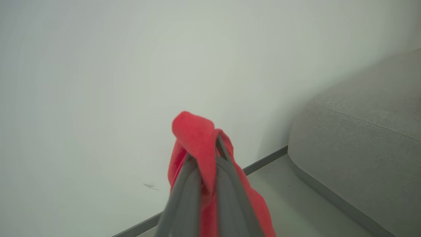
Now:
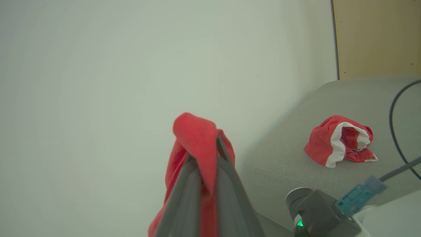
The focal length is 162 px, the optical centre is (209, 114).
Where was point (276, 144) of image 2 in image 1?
[365, 87]
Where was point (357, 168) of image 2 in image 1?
out of view
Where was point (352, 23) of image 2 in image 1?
out of view
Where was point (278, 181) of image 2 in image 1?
[367, 131]
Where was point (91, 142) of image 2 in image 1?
out of view
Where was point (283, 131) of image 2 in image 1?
[374, 76]
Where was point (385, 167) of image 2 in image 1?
out of view
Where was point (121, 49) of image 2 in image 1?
out of view
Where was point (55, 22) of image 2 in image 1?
out of view
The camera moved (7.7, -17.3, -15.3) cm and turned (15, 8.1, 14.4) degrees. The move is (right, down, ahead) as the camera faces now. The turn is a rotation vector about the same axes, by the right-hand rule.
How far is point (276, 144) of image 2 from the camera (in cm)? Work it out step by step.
In image 1: (365, 87)
Lens distortion: too large to triangulate
Depth ≈ 64.7 cm
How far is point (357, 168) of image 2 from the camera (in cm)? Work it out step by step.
In image 1: out of view, so can't triangulate
Depth ≈ 42.1 cm
